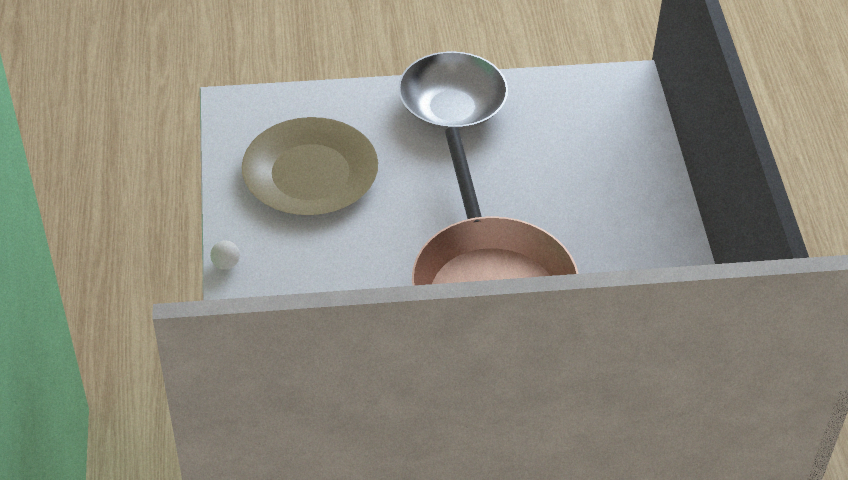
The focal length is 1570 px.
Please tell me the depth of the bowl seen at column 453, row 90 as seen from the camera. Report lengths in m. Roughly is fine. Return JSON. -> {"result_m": 2.6}
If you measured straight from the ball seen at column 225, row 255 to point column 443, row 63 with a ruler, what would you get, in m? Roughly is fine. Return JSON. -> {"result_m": 0.5}
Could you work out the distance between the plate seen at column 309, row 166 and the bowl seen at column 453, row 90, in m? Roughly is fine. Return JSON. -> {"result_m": 0.3}
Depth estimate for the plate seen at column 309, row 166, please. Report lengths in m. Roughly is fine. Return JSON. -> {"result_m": 2.4}
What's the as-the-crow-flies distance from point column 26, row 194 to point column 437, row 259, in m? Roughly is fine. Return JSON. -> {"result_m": 0.8}
